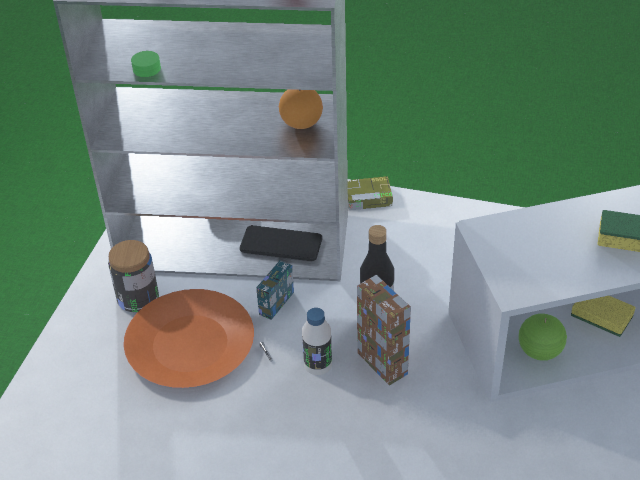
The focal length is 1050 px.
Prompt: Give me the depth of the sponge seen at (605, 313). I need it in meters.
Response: Approximately 1.86 m.

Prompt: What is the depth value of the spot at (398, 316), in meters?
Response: Approximately 1.69 m.

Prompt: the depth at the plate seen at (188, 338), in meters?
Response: Approximately 1.89 m.

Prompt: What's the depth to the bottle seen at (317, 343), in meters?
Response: Approximately 1.77 m.

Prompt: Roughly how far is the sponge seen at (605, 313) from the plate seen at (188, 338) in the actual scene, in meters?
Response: Approximately 0.75 m.

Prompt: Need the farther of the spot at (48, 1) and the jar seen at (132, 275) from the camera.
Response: The spot at (48, 1).

